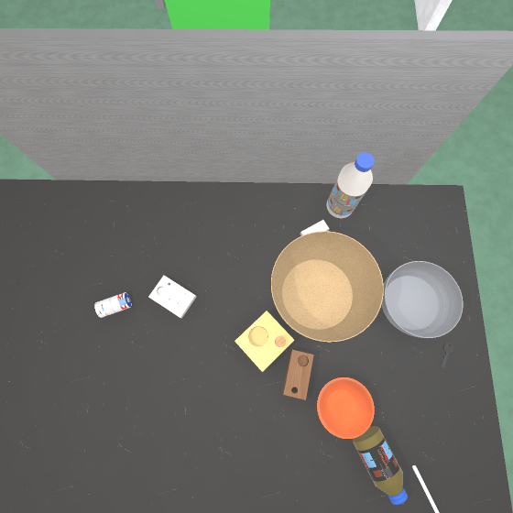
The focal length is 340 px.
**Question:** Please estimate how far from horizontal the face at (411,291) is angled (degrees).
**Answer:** 0

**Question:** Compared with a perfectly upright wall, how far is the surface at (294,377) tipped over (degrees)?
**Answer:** 90

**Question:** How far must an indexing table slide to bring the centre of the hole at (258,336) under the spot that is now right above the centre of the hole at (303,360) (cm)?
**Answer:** 9.6

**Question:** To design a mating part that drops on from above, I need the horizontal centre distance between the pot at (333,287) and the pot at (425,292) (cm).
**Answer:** 19.2

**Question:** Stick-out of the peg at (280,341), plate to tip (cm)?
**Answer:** 1.3

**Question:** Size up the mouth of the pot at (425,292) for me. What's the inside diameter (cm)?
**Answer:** 14.4

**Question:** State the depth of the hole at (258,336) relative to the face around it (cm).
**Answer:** 1.6

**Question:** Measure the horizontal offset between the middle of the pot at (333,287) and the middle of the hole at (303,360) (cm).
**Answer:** 13.8

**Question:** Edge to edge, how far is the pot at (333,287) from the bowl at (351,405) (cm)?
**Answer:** 7.5

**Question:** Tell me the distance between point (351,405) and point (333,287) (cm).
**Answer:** 23.0

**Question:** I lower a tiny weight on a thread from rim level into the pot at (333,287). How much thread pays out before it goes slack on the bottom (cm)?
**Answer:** 10.8

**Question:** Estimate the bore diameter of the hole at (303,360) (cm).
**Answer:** 2.1

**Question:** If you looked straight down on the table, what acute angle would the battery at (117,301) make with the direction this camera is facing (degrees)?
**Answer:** 73

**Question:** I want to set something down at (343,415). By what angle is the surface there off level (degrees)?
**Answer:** 1

